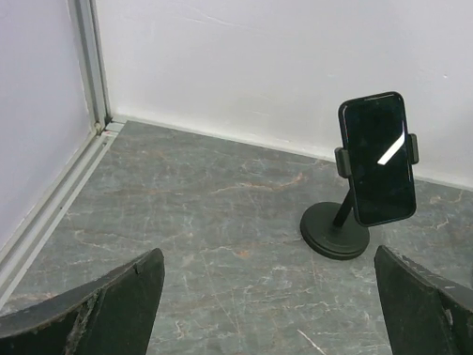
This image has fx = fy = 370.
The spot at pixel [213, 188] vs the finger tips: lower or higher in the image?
Higher.
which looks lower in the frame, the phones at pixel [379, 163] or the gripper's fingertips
The gripper's fingertips.
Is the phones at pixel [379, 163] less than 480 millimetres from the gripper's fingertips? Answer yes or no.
Yes.
